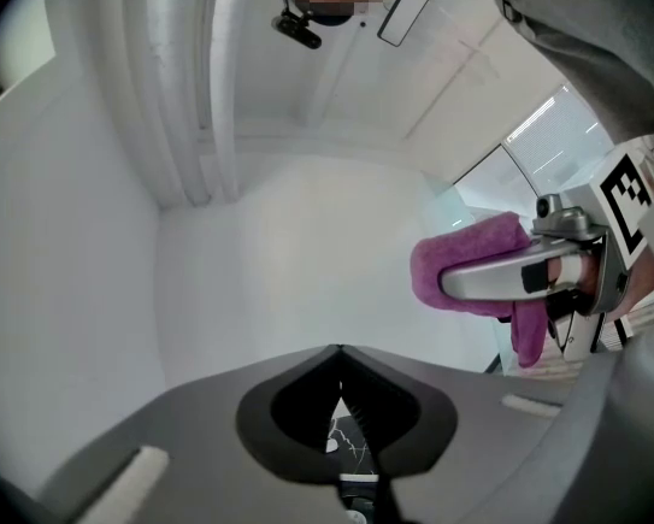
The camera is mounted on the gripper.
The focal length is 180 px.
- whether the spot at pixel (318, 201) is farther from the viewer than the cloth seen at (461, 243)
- Yes.
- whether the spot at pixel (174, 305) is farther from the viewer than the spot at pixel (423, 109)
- No.
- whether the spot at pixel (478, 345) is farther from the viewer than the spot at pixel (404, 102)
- No.
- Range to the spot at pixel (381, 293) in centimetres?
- About 105.6 centimetres.
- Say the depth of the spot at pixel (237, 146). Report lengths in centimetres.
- About 116.8 centimetres.
